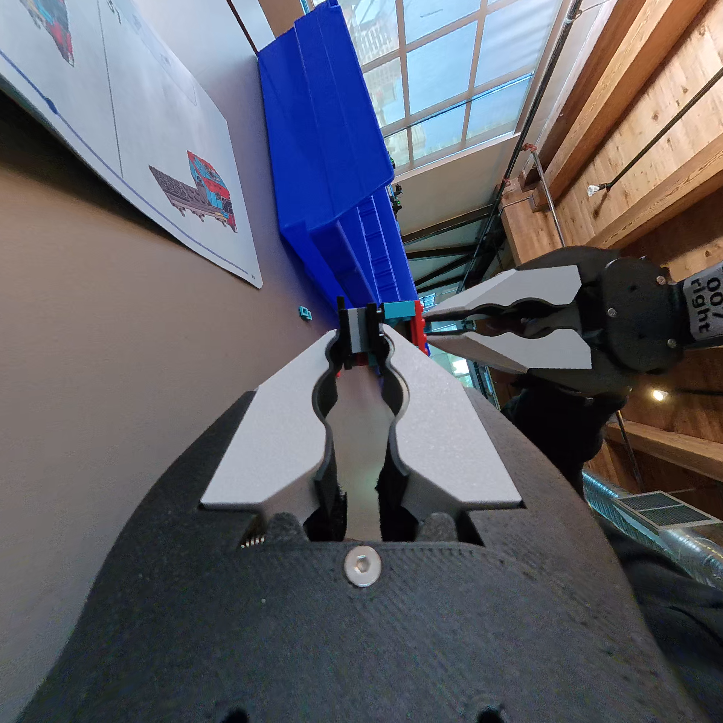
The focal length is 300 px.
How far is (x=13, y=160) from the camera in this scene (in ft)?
0.265

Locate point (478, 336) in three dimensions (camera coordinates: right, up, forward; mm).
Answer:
(69, 15, 179)

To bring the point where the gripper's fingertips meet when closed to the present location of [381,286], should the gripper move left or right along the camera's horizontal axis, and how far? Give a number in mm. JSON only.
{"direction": "right", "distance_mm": 29}

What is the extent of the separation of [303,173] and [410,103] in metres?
3.901

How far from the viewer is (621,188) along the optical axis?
332.1 centimetres

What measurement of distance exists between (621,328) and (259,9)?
1.990ft

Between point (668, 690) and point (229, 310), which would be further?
point (229, 310)

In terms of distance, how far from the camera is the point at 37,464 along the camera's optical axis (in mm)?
69

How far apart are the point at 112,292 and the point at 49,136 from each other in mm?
48

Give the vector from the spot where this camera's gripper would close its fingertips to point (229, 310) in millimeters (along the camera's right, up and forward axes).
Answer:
(-69, 10, 6)

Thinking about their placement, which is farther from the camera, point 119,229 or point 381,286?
point 381,286

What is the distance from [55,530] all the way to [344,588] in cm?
7.0

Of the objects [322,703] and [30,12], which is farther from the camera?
[30,12]

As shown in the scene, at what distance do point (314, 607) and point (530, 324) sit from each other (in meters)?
0.216

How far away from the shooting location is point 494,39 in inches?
107.42

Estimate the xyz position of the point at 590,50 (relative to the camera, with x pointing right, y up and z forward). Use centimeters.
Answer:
(210.3, 285.7, 278.8)

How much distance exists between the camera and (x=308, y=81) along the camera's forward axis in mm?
294

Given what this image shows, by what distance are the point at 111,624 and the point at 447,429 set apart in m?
0.074

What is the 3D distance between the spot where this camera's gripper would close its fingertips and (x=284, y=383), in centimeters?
6.5

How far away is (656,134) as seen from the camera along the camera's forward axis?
108.93 inches

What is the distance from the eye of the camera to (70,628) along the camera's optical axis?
67 millimetres

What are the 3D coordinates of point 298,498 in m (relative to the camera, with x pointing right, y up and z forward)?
(-0.014, -0.031, 0.068)

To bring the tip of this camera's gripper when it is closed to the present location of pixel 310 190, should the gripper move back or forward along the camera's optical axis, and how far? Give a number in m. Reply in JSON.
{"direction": "forward", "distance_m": 0.100}

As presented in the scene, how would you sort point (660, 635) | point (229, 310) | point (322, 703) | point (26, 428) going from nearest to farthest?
point (322, 703) < point (26, 428) < point (229, 310) < point (660, 635)

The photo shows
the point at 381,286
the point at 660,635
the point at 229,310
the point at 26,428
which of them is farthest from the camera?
the point at 381,286

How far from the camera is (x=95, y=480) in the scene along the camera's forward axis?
0.259 ft

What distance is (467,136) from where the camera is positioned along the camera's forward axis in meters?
3.816
